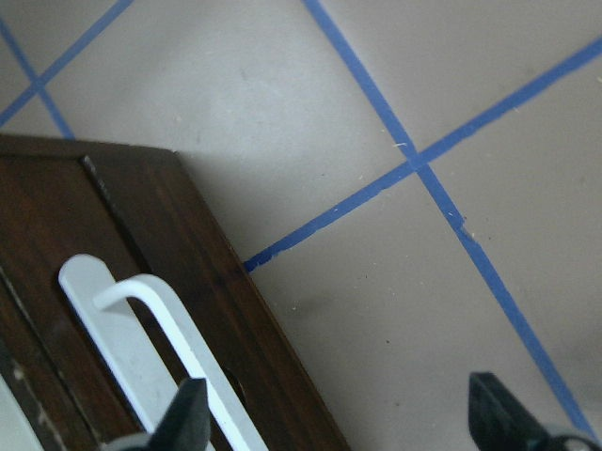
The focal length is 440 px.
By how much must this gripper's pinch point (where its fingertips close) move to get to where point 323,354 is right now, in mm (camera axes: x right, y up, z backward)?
(4, -45, -190)

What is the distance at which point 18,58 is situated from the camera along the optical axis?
0.393m

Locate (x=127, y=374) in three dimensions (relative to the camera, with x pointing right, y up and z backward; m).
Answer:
(-0.076, -0.065, -0.191)

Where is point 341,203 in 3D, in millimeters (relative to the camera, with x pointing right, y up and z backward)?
(30, 18, -331)

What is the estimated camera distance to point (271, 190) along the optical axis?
1.131 ft

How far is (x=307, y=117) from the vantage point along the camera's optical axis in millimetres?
330

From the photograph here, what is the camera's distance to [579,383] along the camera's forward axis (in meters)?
0.302

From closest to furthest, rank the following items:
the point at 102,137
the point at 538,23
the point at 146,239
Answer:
the point at 146,239
the point at 538,23
the point at 102,137

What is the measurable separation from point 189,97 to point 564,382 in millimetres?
353

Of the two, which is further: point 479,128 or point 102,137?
point 102,137

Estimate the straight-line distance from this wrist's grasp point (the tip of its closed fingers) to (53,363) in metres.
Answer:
0.110

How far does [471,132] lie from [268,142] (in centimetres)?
14.8

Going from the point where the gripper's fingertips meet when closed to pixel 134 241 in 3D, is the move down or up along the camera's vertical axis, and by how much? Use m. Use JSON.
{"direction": "up", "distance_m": 0.050}

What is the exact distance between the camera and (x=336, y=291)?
34.1 cm

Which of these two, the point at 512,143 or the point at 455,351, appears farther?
the point at 455,351

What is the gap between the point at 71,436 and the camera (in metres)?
0.161

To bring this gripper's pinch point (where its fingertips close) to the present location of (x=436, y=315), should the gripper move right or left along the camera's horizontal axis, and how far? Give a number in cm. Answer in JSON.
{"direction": "right", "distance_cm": 8.7}

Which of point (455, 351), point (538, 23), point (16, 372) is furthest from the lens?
point (455, 351)

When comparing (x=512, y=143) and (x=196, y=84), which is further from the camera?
(x=196, y=84)

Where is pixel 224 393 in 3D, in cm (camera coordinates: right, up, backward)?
(-3.5, -7.4, -19.4)

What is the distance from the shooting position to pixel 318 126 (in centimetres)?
32.8

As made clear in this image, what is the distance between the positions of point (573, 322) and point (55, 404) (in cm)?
31.0

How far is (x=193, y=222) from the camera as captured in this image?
0.321 meters

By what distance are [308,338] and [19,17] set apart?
0.381 m

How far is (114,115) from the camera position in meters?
0.374

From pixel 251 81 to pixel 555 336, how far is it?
0.289m

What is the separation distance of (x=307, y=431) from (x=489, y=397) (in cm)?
20.6
